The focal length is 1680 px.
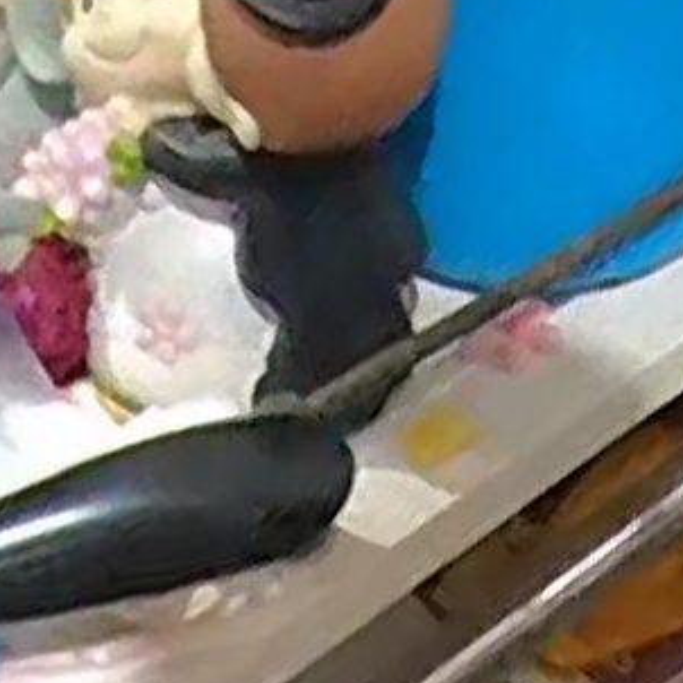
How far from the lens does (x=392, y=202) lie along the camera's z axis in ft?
0.98

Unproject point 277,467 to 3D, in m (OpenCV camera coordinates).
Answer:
(-0.009, 0.019, 0.255)

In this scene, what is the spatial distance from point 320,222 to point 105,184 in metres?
0.04

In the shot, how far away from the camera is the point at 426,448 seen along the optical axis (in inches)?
12.50

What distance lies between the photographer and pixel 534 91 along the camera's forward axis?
30.4cm

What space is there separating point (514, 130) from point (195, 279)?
0.07 m

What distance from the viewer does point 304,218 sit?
0.961 ft

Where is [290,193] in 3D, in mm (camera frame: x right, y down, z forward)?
(-9, -26, 290)

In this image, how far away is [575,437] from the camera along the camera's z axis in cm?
32.1

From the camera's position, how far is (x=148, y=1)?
0.956 ft

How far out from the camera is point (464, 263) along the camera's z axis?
33.6cm

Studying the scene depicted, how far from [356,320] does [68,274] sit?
0.06 metres

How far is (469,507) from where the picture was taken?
309 mm

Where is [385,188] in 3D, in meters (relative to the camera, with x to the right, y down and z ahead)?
(0.008, -0.027, 0.296)

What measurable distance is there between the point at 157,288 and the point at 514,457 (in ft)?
0.24

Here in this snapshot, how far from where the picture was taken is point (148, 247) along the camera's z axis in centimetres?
31.1

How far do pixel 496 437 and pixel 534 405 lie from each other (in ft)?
0.04
